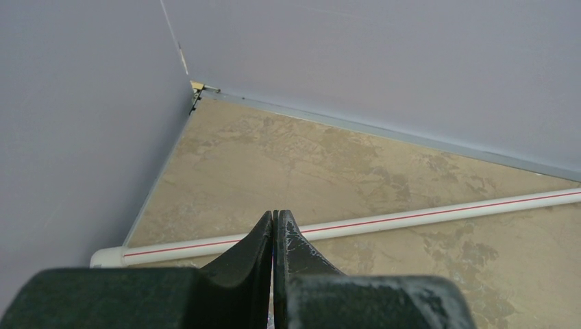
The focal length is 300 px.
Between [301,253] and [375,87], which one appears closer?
[301,253]

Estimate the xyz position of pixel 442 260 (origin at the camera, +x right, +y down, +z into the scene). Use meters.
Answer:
(0.242, 0.152, 0.480)

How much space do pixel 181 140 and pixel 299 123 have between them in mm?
230

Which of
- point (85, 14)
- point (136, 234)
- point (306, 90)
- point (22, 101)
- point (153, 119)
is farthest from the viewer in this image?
point (306, 90)

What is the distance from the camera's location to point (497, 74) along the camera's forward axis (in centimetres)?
44.7

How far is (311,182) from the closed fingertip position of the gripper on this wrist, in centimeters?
38.7

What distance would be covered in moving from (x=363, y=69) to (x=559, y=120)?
0.345 metres

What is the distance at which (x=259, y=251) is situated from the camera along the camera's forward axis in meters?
0.091

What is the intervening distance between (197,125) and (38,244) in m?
0.311

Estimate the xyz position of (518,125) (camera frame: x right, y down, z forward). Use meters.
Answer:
(0.402, -0.076, 0.524)

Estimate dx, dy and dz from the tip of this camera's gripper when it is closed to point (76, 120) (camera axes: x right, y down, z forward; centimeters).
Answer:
(-26.2, -8.2, 21.2)

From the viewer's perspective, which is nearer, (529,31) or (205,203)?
(529,31)

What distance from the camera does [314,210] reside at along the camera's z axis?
510mm

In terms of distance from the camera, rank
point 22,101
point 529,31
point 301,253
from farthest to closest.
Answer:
point 529,31 → point 22,101 → point 301,253

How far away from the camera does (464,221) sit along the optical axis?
0.512 metres

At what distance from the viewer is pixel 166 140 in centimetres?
55.8

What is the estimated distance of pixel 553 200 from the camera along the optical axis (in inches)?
21.18

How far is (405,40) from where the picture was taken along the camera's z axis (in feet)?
1.422

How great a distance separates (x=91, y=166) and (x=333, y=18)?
40.3 cm

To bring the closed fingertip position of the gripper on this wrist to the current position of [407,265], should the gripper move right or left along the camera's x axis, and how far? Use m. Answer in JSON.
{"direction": "right", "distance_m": 0.189}

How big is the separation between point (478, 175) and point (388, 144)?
0.177m

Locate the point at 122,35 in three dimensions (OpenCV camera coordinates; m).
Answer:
(-0.238, -0.181, 0.402)

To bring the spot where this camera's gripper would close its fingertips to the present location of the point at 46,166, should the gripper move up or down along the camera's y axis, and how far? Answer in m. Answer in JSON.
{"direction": "up", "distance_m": 0.026}

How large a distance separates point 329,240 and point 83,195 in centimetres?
36.9

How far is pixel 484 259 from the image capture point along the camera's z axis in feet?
1.586

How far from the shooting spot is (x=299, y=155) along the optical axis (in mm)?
558

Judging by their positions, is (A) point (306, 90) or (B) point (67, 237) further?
(A) point (306, 90)
